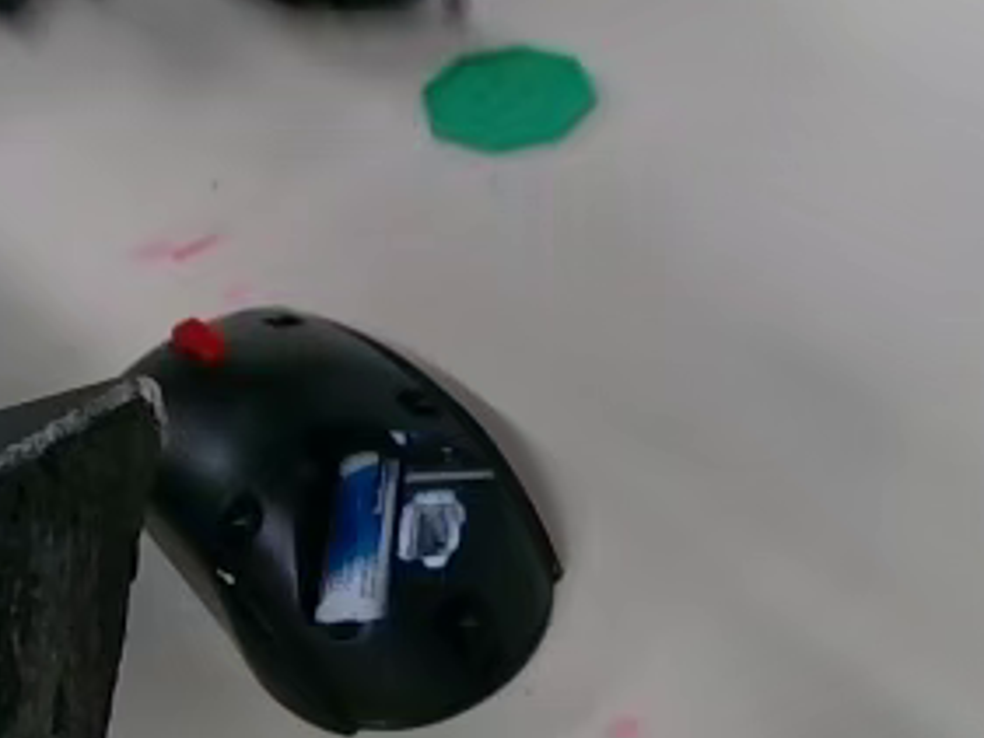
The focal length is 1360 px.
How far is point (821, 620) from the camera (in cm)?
24.4
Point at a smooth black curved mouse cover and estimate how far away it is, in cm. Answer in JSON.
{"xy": [362, 536], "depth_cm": 24.1}
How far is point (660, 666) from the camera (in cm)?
24.1
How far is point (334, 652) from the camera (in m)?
0.232
